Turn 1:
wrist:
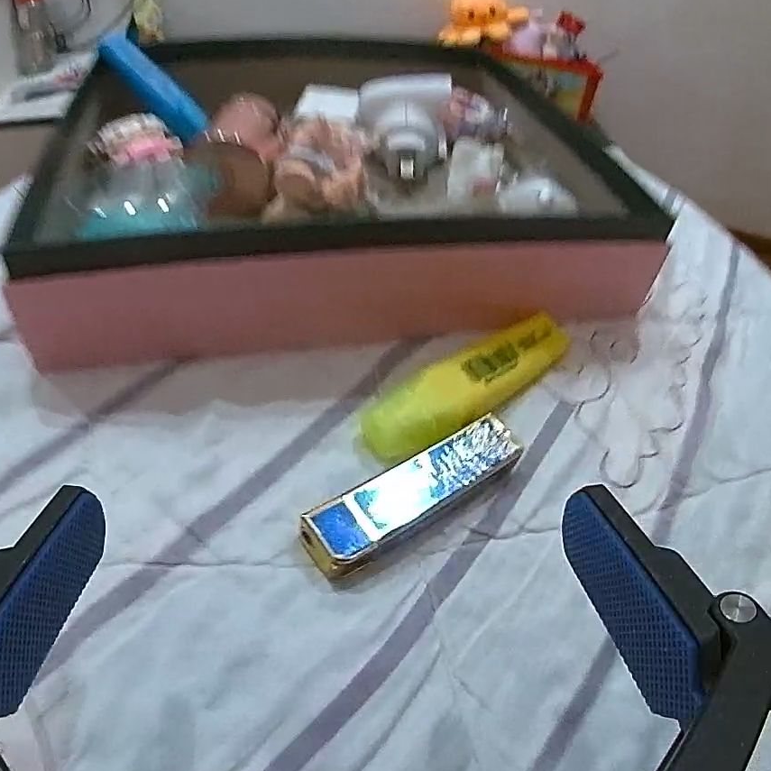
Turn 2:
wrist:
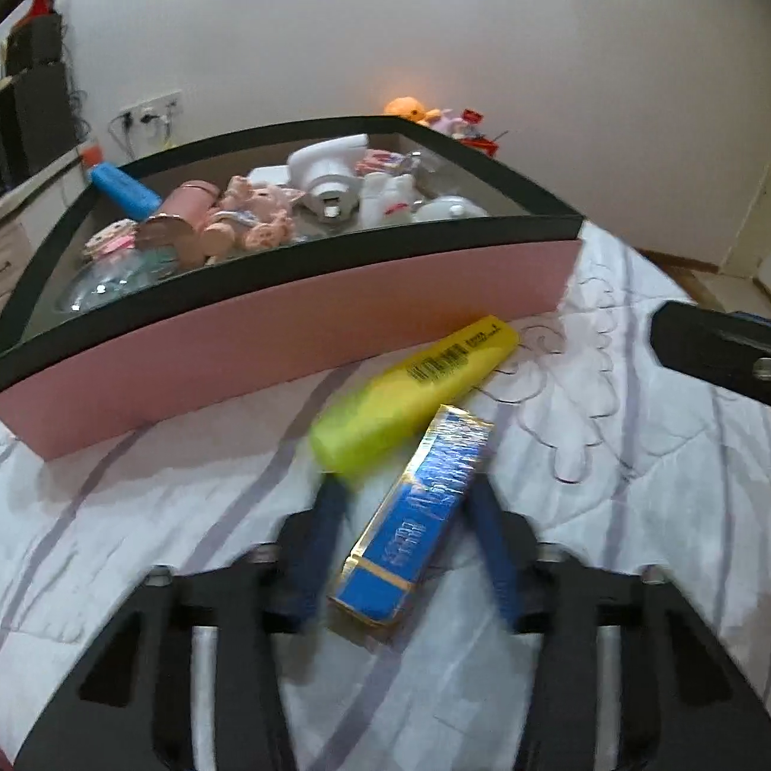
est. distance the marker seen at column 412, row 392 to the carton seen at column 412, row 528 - 50 mm.
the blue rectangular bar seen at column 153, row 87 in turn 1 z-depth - 309 mm.
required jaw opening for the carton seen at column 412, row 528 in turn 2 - 20 mm.
